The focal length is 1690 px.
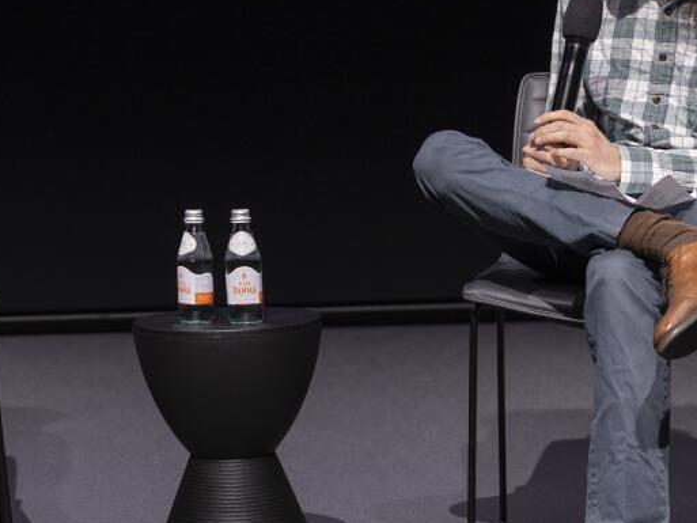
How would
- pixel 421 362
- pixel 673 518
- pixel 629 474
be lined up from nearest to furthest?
pixel 629 474 → pixel 673 518 → pixel 421 362

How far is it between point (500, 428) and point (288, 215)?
2277 millimetres

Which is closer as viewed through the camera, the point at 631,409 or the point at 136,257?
the point at 631,409

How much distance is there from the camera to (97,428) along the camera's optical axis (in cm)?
378

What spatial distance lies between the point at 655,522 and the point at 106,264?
2943 millimetres

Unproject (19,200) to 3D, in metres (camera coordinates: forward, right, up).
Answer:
(4.99, -0.98, 0.18)

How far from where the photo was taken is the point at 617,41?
277 cm

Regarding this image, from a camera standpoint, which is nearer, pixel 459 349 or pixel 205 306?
pixel 205 306

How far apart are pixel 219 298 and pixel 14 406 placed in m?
0.74

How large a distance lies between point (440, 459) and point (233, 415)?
1052 millimetres

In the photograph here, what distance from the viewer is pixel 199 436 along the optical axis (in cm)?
250

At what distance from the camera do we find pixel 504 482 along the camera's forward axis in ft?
9.38

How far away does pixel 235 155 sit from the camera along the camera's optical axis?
5.01 meters

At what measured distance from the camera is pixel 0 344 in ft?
16.2

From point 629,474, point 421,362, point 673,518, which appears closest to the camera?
point 629,474

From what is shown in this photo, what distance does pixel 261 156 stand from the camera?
502 centimetres

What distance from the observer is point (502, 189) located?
100 inches

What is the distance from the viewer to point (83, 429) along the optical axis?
3770 mm

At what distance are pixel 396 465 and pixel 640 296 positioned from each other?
113 cm

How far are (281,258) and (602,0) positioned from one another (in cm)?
241

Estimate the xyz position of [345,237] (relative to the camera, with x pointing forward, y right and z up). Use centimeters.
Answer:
(507, -1, 7)

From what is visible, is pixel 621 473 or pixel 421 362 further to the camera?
pixel 421 362

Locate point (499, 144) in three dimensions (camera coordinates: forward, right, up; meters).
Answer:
(5.01, 0.44, 0.34)
